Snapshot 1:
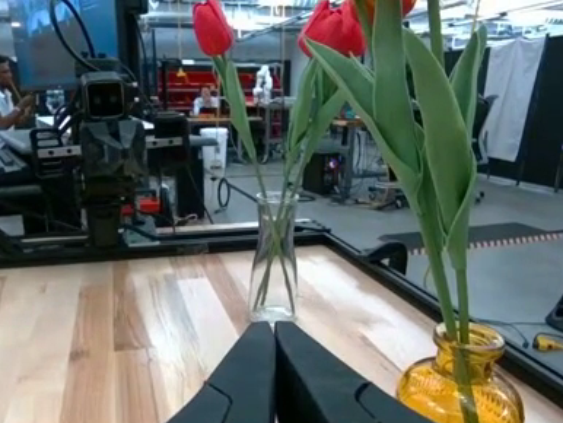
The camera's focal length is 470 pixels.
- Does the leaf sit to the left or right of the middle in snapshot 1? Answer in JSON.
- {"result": "right"}
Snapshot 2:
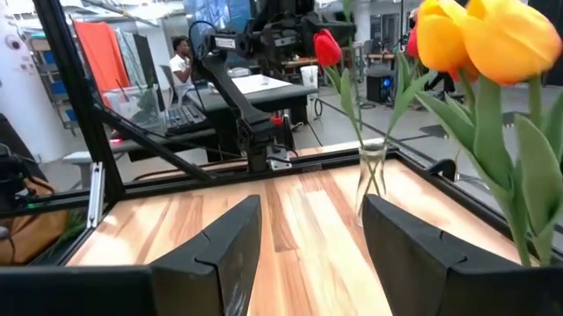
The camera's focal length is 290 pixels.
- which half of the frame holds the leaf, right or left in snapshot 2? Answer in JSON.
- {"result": "right"}
